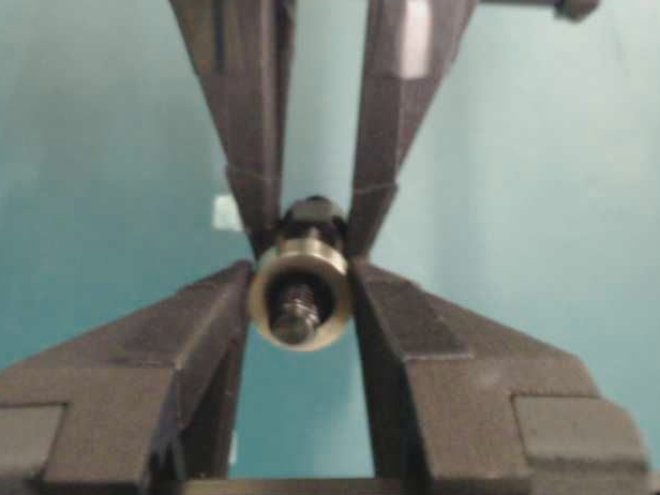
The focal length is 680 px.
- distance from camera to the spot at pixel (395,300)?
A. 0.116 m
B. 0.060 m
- A
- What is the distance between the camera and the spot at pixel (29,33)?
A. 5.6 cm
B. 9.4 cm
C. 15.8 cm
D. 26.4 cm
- D
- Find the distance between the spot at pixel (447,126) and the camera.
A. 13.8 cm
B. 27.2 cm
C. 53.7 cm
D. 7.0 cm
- B
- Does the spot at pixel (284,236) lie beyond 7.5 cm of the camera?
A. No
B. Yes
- B
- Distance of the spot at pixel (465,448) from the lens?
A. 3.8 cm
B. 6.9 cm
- B
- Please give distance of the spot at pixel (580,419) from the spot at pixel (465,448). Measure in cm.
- 1.4 cm
